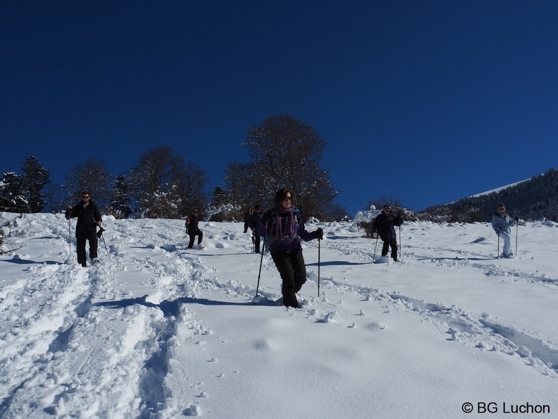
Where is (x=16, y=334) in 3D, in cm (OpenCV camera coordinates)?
(-252, 120, 335)

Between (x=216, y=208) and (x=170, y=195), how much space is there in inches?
170

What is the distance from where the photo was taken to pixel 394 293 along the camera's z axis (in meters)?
5.64

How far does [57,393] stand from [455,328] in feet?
12.6

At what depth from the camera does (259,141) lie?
22219 mm

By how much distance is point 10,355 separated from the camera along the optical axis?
2.91 metres

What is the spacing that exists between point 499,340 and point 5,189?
121 ft

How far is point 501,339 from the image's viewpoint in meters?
3.57

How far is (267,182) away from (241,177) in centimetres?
266

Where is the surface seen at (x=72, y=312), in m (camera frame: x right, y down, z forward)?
(-2.48, 1.24, 4.19)

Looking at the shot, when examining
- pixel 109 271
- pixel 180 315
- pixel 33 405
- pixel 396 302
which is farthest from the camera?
pixel 109 271

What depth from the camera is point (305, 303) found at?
4809 mm

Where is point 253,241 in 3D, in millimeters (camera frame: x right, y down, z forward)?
(-772, 990, 10758)

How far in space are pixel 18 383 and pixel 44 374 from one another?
0.53 ft

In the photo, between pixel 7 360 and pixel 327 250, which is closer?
pixel 7 360

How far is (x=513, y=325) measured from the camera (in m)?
3.99

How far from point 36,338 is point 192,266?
500 centimetres

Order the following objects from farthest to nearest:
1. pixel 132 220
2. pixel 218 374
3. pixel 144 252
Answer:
pixel 132 220 → pixel 144 252 → pixel 218 374

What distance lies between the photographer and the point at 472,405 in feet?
7.73

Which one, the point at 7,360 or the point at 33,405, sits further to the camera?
the point at 7,360

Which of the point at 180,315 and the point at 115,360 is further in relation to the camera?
the point at 180,315

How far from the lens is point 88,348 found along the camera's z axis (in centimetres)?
308

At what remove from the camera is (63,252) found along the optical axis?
10.0 metres
